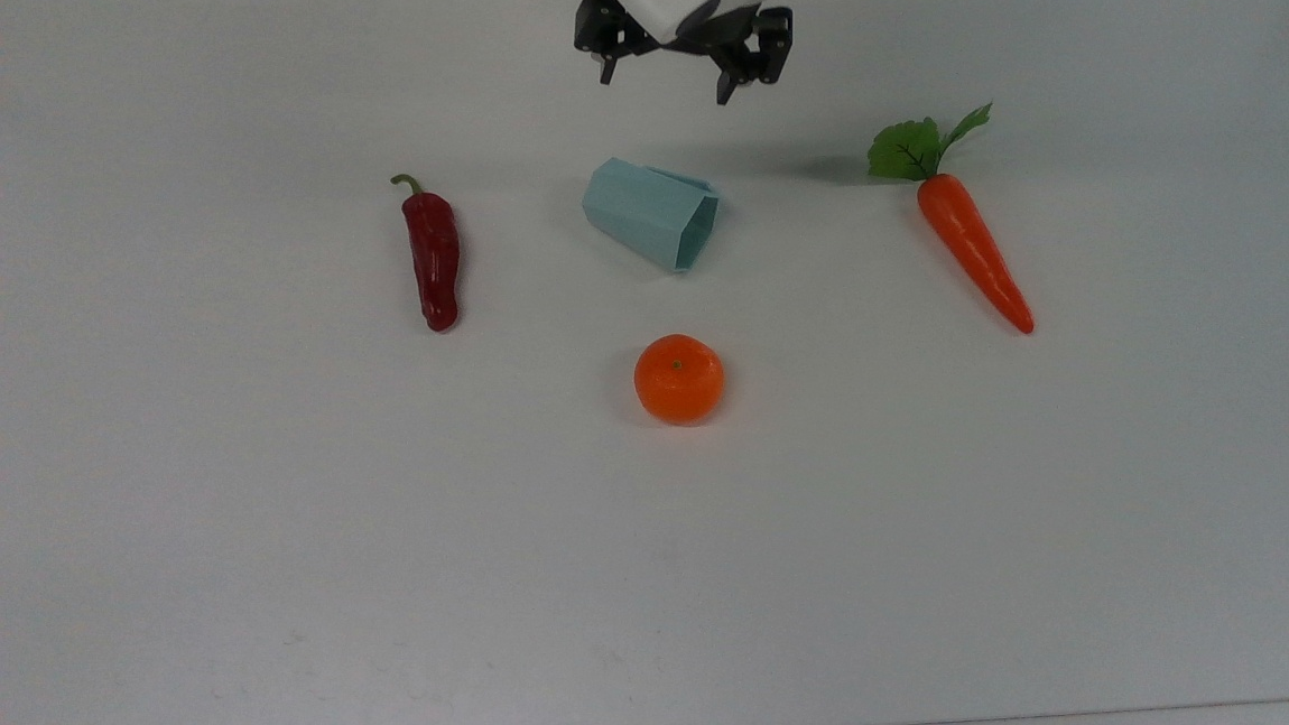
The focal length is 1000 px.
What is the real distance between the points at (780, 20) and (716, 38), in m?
0.069
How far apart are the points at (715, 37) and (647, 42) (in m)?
0.063
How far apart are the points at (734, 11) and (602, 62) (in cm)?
14.8
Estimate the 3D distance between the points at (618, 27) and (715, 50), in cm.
7.9
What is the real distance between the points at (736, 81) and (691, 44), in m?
0.056
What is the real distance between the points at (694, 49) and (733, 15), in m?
0.086
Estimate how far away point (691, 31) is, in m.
0.652
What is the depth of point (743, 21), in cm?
65.3
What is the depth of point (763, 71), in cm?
73.8
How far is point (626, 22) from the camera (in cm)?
71.6
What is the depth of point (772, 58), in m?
0.720
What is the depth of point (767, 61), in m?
0.725
